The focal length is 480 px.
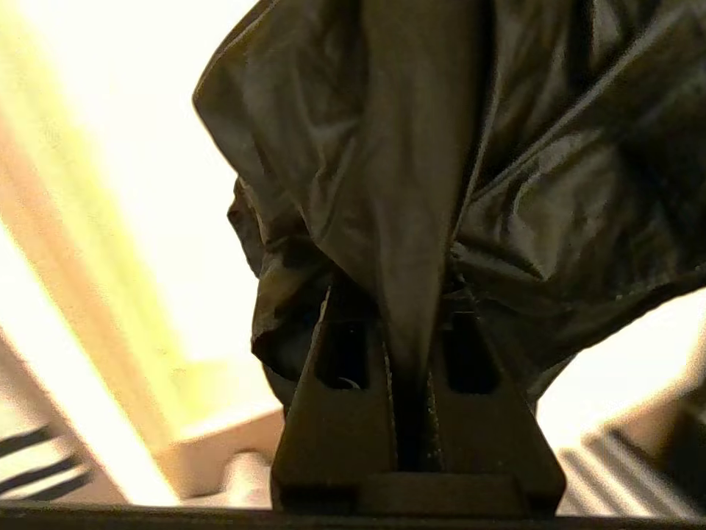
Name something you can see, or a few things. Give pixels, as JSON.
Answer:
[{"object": "umbrella", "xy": [535, 146]}]

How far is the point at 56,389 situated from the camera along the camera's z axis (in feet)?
1.20

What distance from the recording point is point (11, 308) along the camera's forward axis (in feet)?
1.09

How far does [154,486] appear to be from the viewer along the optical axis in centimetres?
46.9

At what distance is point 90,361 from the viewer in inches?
15.14

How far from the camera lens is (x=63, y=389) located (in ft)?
1.22

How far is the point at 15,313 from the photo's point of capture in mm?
335

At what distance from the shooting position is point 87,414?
39.5 centimetres

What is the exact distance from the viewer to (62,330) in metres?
0.36
